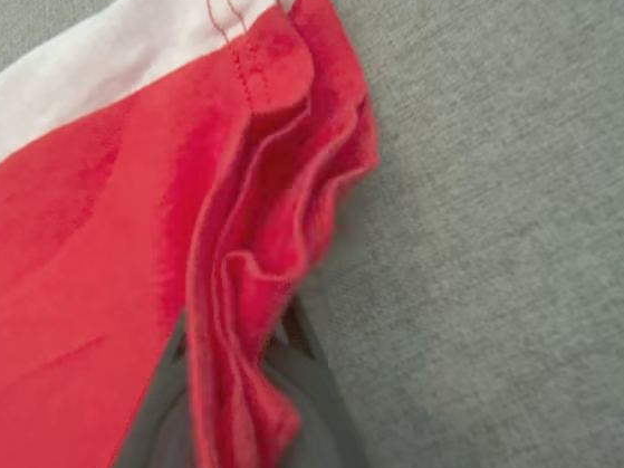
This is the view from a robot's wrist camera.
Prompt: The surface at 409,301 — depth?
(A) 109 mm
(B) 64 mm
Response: A

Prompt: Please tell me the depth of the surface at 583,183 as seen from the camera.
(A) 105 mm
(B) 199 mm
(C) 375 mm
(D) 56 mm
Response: A

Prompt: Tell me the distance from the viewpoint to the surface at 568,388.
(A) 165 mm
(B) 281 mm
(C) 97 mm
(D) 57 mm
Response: C

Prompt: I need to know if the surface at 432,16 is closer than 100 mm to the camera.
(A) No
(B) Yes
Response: A

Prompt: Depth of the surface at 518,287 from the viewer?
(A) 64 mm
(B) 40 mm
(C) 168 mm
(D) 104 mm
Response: D

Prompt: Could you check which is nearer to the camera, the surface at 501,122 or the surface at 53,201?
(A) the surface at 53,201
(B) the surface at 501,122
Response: B

